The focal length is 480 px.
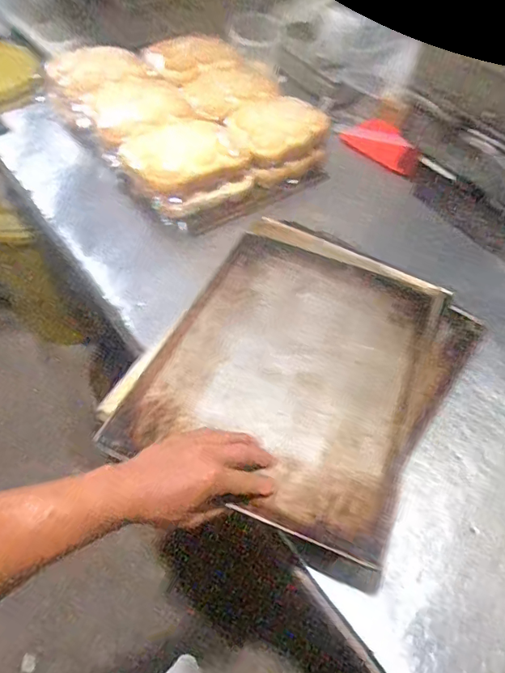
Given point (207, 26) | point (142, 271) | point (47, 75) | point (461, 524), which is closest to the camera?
point (461, 524)

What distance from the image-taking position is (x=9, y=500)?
0.399m

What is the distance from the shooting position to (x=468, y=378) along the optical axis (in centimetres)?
70.3

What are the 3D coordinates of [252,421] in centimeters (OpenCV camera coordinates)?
(0.0, 10.2, 57.7)

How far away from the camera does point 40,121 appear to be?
94.3 centimetres

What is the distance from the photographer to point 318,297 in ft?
2.355

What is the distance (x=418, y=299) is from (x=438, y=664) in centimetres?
47.4

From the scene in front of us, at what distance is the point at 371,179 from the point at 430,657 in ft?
2.640

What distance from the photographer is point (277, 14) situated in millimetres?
1078

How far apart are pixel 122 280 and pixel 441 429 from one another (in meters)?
0.536

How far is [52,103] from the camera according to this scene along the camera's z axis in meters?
0.951

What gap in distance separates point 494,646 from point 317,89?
3.436ft

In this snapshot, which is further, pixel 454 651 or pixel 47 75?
pixel 47 75

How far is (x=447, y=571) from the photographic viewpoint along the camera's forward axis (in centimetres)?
55.7

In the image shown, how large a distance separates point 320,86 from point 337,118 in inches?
3.03

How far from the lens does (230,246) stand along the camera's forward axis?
83.3cm

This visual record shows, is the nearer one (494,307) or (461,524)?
(461,524)

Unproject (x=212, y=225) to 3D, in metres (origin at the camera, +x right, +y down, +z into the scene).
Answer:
(-0.069, -0.193, 0.831)

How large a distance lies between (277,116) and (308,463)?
634 mm

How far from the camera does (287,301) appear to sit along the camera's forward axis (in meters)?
0.707

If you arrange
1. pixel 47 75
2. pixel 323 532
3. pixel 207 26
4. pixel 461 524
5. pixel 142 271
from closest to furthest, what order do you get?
pixel 323 532 → pixel 461 524 → pixel 142 271 → pixel 47 75 → pixel 207 26

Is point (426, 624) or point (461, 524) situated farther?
point (461, 524)

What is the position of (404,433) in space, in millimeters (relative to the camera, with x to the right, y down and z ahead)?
(182, 116, 574)
